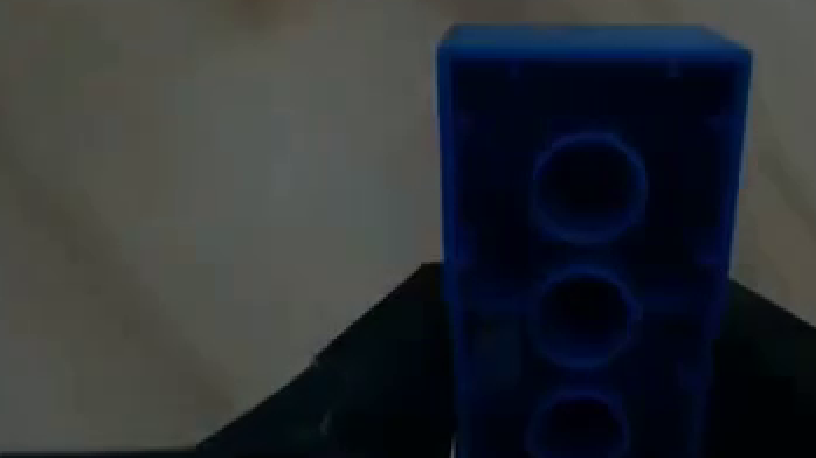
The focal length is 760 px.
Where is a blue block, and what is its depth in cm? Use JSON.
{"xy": [592, 113], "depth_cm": 7.6}
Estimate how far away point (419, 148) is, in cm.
20.6
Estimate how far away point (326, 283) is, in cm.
21.1
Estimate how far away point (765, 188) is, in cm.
20.3
